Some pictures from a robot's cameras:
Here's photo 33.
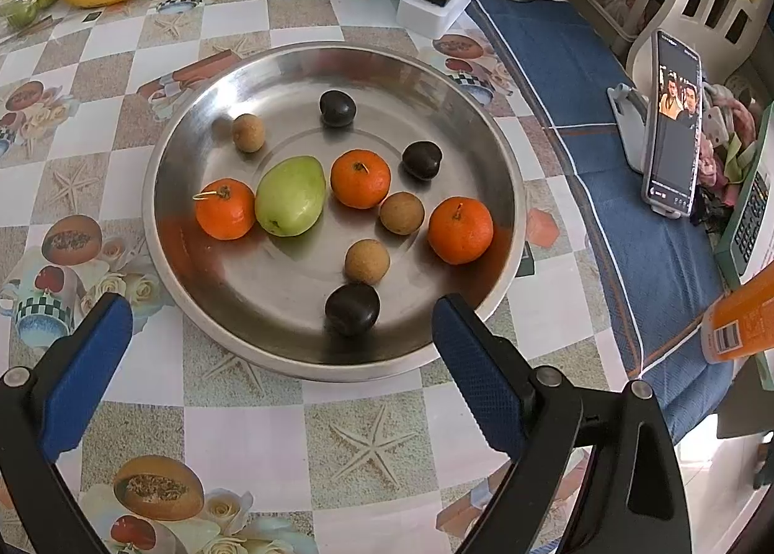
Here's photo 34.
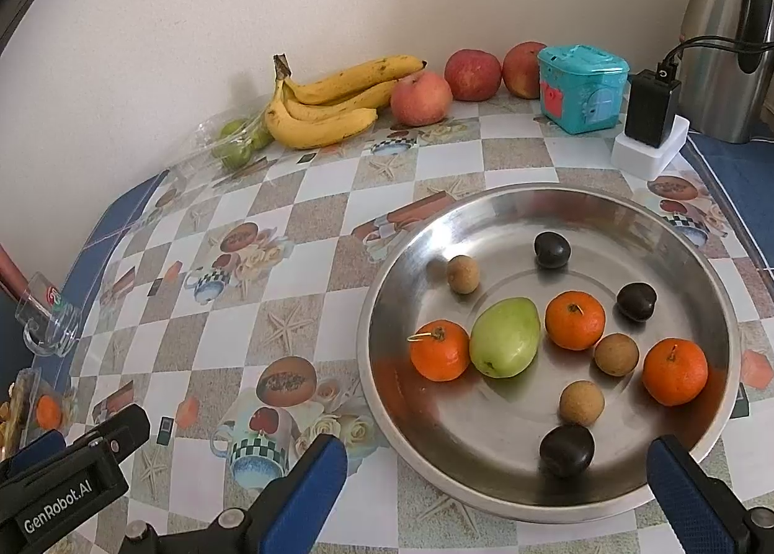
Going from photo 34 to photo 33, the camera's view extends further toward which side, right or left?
right
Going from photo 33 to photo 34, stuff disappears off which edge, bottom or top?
bottom
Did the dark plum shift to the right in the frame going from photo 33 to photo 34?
yes
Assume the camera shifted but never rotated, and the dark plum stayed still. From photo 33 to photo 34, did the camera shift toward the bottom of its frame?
no
